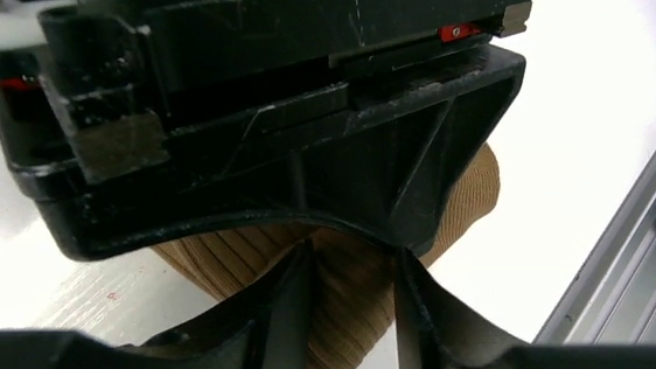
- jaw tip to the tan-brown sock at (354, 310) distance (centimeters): 1.8
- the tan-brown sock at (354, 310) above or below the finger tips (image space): below
